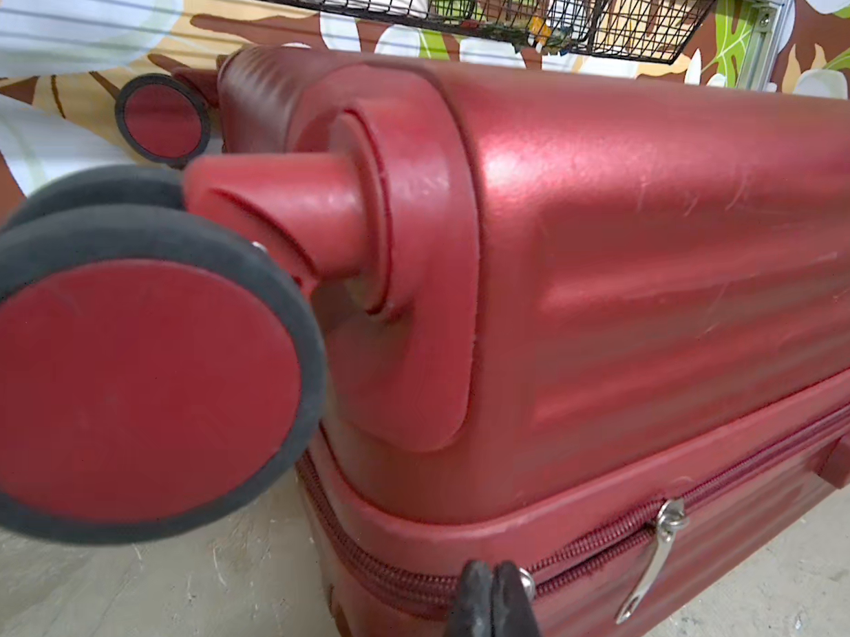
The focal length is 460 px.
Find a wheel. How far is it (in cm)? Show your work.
Location: (113, 389)
Opposite edges: (111, 205), (111, 543)
Size in pixels = 543 − 205 = 338 px
Real size ≈ 5.4 cm
Depth = focal length × real size / size in pixels = 460 × 5.4 / 338 = 7.3 cm
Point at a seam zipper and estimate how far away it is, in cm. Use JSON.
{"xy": [406, 587], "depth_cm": 12.5}
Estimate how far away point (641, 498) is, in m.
0.151
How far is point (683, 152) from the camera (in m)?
0.114
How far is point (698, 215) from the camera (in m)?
0.120
